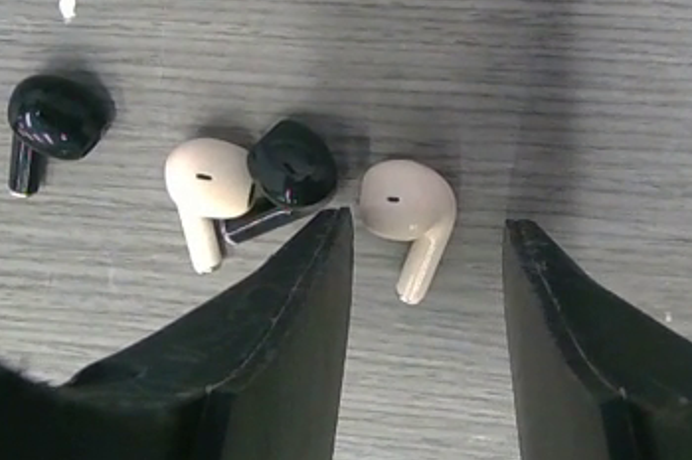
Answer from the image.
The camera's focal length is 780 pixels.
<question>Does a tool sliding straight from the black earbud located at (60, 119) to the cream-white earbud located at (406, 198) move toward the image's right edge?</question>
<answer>Yes.</answer>
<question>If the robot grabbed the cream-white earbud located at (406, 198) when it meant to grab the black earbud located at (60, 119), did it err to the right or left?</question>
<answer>Right.</answer>
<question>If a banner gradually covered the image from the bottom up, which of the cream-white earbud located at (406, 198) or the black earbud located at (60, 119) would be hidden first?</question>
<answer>The cream-white earbud.</answer>
